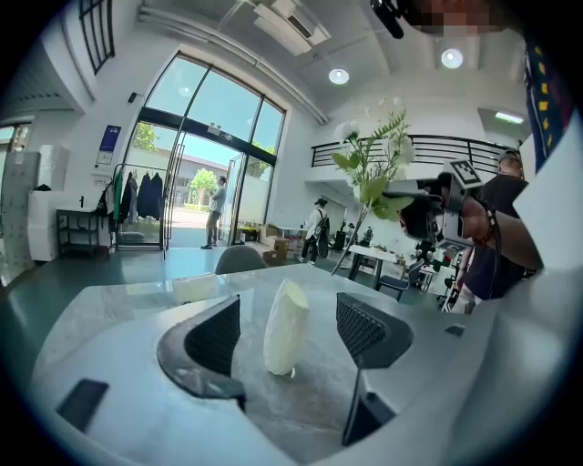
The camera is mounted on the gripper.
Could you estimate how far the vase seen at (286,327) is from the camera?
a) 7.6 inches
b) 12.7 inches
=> a)
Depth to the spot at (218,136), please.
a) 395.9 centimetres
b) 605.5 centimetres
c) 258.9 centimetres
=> c)
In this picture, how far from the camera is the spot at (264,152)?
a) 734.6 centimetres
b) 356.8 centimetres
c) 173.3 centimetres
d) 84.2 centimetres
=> b)
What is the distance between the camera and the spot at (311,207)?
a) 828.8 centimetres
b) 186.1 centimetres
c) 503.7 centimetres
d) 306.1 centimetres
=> c)
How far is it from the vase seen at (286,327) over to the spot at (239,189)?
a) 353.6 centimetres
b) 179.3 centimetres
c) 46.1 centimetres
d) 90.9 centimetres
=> a)
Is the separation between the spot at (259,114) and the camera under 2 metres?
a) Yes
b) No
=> b)
